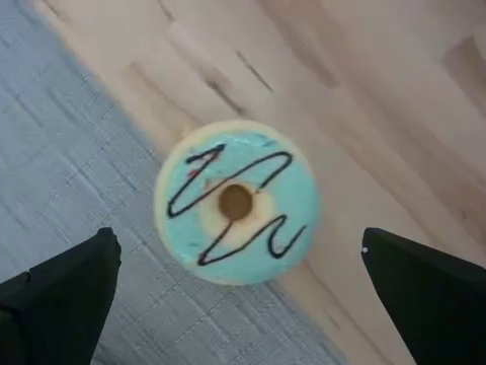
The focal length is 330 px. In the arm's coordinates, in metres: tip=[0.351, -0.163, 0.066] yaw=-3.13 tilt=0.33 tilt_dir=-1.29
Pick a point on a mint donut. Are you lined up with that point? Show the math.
Mint donut: at (236, 204)
Where the gripper would land: (242, 217)
Gap right in the image ≈ -0.003 m
Gap up in the image ≈ 0.006 m
Image right, in the arm's axes = (cos(yaw), sin(yaw)) = (cos(-3.13), sin(-3.13)) = (-1.000, -0.012)
Image up, in the arm's axes = (-sin(yaw), cos(yaw)) = (0.012, -1.000)
Move = gap right * image right + gap up * image up = -0.003 * (-1.000, -0.012) + 0.006 * (0.012, -1.000) = (0.003, -0.006) m
Target = tip + move = (0.351, -0.163) + (0.003, -0.006) = (0.354, -0.169) m
Length of the move = sqrt(0.003^2 + (-0.006)^2) = 0.007 m
Lined up (within 0.02 m)? 0.007 < 0.02, so yes
